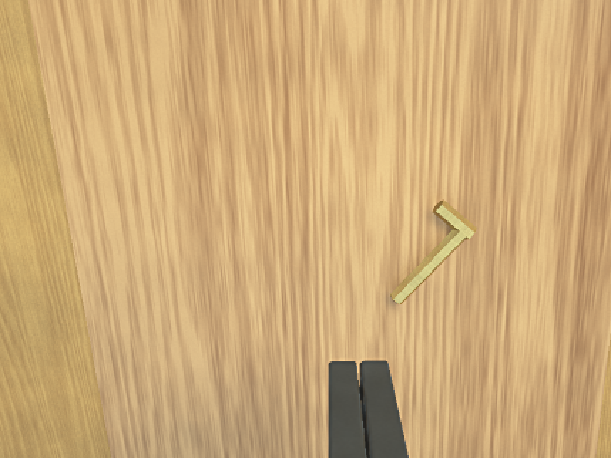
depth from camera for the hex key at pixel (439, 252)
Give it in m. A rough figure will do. It's 0.27 m away.
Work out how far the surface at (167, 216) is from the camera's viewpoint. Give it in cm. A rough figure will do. It's 28 cm away.
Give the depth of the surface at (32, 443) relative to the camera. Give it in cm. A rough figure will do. Looks like 33 cm.
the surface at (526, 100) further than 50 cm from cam No.
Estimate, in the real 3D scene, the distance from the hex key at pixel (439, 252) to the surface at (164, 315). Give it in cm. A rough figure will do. My estimate is 13 cm.
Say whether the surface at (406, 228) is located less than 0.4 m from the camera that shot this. Yes.
